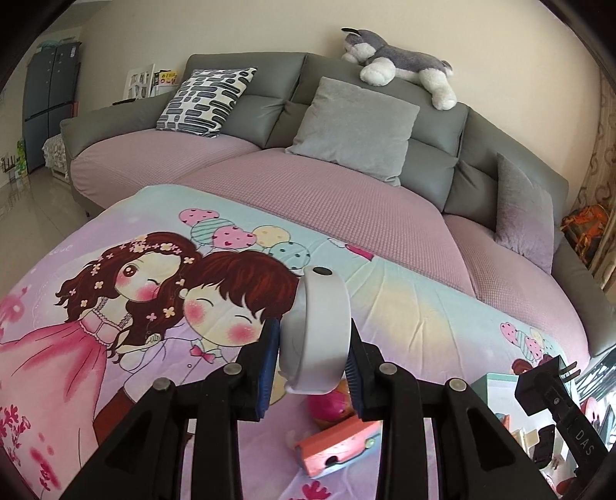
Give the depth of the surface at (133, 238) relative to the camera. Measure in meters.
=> Roughly 0.272 meters.
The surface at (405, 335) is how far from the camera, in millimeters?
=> About 267 millimeters.
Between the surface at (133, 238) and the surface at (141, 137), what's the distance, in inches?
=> That's roughly 31.6 inches.
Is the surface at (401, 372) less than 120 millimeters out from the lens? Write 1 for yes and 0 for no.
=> 1
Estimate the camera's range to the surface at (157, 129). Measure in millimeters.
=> It's 833 millimeters away.
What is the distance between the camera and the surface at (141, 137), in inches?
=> It's roughly 27.8 inches from the lens.
